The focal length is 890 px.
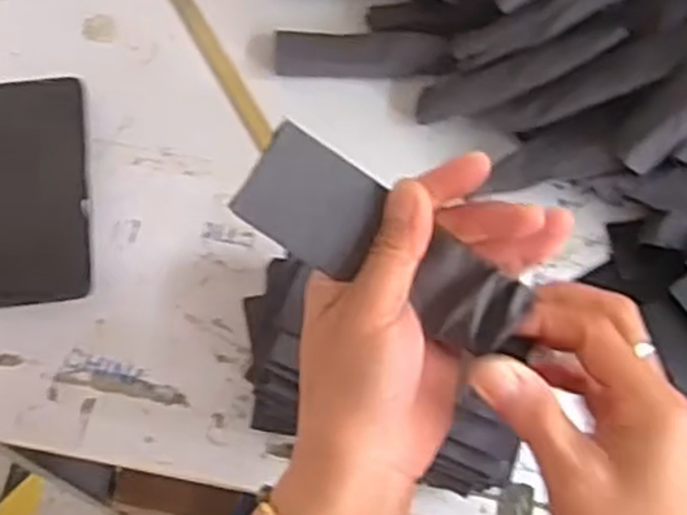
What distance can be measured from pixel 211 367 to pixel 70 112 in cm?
20.1

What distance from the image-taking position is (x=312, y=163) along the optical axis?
0.367 meters

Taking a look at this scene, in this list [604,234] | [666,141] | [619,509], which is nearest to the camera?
[619,509]

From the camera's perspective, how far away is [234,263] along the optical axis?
595 millimetres

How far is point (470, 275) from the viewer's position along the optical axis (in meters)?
0.383

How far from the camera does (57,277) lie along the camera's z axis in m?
0.575

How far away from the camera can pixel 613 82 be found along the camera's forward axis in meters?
0.569

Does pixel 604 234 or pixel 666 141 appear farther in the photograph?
pixel 604 234

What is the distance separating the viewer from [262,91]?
65.0cm

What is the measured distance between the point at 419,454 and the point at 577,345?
8.0cm

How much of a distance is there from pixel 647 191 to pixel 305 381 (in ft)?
1.054

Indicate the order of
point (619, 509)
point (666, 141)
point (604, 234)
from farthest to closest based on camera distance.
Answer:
point (604, 234), point (666, 141), point (619, 509)

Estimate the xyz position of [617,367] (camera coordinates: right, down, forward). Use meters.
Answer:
(0.110, 0.044, 0.358)

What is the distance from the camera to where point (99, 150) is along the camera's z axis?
0.622 metres

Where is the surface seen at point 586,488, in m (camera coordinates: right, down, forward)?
(0.094, 0.089, 0.345)

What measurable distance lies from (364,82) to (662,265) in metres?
0.246

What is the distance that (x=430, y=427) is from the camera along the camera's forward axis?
1.245ft

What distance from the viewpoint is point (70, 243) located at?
1.902 feet

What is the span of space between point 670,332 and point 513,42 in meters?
0.216

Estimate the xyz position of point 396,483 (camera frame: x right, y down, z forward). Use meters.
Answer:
(0.022, 0.093, 0.368)

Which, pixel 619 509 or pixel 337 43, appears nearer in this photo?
pixel 619 509

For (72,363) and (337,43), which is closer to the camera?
(72,363)

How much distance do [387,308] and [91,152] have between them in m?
0.338
